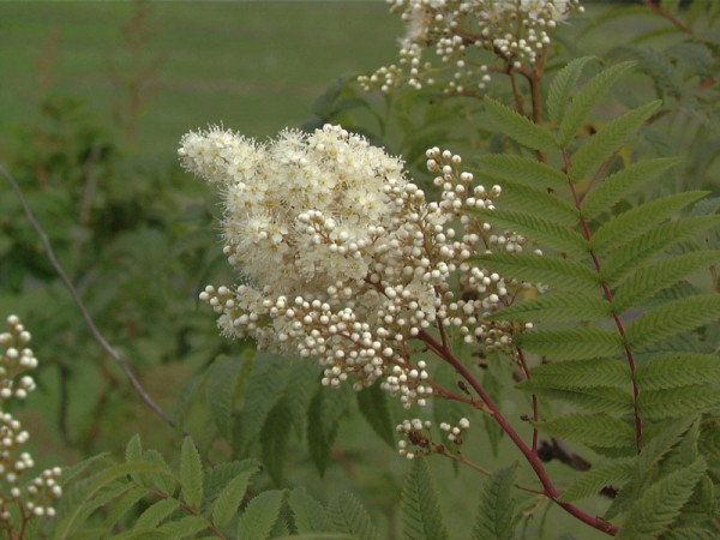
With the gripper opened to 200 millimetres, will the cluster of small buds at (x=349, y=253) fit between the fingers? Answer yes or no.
Yes.
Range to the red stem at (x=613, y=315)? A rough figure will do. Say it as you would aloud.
Six hundred thirty-four millimetres.
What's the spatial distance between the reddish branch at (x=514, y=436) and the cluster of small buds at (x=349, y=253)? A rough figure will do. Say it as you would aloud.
One hundred twelve millimetres.
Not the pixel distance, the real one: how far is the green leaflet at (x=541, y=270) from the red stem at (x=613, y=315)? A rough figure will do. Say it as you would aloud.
Thirty-nine millimetres.
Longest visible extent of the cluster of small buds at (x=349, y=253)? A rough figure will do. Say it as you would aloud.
One hundred seventy-nine millimetres.
